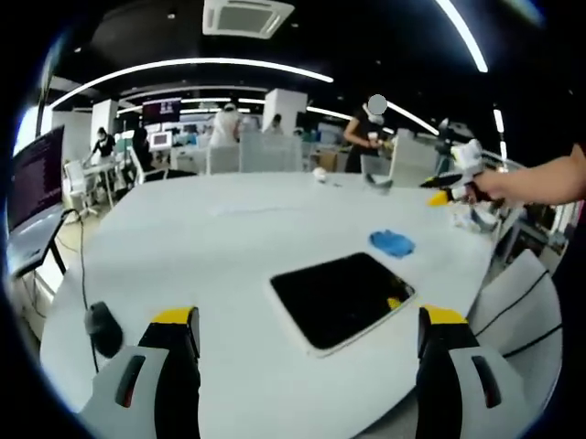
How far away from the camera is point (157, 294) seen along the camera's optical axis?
0.778 feet

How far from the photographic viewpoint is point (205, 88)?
3948 millimetres

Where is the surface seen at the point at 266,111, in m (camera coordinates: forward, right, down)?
(5.198, -1.141, -3.492)

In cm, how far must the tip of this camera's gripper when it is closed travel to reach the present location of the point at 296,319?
14.7

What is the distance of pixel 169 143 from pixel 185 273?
2915 millimetres

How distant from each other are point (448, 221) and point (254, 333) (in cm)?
92.4

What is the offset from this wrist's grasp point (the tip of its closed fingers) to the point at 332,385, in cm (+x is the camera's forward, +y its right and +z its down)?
(3.7, 3.5, 13.1)

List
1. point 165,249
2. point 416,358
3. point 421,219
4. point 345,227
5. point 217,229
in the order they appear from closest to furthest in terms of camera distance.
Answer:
point 416,358, point 165,249, point 217,229, point 345,227, point 421,219

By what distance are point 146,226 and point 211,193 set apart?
331mm

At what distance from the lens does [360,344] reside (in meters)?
0.217

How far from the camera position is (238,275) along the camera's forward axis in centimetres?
32.1

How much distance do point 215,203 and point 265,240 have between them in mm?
299

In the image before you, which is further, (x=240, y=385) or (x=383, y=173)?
(x=383, y=173)

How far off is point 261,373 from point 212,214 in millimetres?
476

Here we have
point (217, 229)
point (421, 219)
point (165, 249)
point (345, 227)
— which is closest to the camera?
point (165, 249)

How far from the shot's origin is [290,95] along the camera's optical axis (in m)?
4.959

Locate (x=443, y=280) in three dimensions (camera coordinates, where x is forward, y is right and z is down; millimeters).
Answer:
(346, 317, 127)

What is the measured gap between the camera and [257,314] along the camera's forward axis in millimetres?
251

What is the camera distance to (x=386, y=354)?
199 mm

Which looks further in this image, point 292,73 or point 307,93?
point 307,93

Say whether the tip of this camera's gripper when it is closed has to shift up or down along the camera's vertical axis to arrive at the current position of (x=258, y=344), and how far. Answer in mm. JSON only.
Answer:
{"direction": "down", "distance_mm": 99}

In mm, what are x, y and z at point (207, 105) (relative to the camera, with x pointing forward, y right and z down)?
(4493, -2881, -3548)

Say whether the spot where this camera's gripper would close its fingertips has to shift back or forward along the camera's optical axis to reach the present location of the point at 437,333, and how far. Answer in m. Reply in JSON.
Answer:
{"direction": "back", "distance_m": 0.057}

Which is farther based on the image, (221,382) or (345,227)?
(345,227)

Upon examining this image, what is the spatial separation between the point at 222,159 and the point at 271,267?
1.626m

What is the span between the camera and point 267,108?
5156 mm

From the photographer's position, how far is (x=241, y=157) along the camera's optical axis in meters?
1.121
